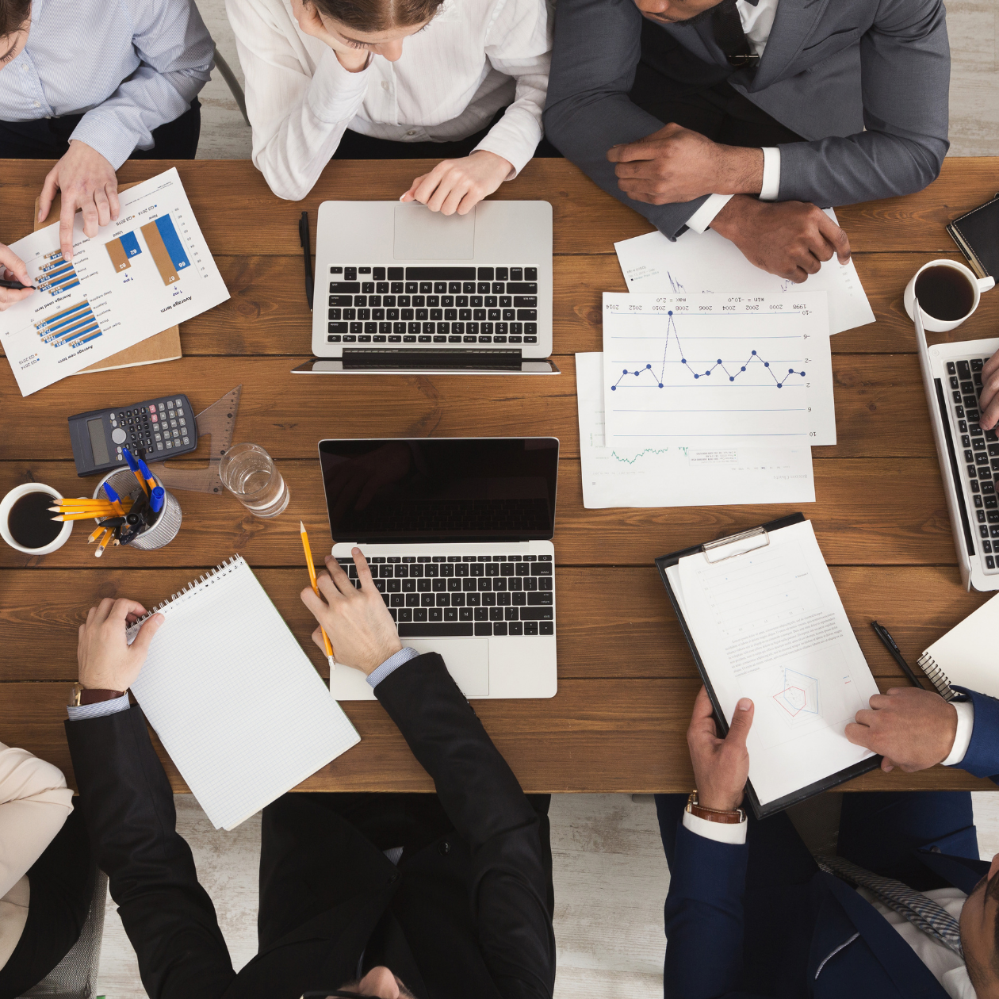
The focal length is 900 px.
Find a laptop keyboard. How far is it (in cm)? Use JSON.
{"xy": [465, 594], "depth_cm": 109.0}
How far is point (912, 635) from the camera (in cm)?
107.3
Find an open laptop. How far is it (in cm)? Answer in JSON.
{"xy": [433, 288], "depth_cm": 113.7}
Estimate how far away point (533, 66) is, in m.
1.231
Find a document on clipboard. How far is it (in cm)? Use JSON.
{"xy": [776, 654], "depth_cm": 105.5}
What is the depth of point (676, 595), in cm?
107.1
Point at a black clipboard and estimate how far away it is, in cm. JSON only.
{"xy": [710, 687], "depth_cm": 104.8}
